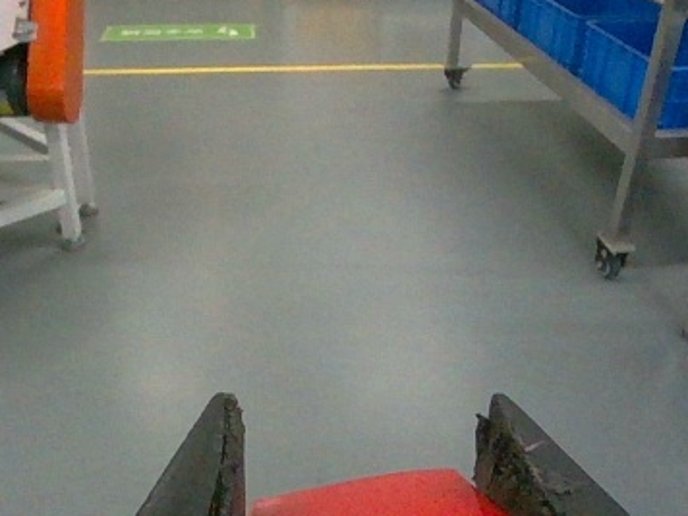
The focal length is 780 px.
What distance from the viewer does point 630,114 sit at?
202.6cm

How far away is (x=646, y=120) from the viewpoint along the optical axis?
1.877m

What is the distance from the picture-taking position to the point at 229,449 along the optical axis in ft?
0.261

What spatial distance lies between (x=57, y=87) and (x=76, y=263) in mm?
536

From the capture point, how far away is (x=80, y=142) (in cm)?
221.3

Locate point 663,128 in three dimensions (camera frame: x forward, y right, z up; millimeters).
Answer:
(1938, 774, 316)

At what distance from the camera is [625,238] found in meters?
2.055

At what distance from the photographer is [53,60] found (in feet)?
5.605

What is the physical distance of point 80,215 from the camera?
228.6 centimetres

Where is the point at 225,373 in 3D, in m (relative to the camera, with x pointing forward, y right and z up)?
(1.690, -0.263, -0.255)

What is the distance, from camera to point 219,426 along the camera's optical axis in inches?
3.23

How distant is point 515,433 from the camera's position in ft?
0.278

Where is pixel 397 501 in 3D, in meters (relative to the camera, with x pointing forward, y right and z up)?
(0.091, 0.006, -0.028)
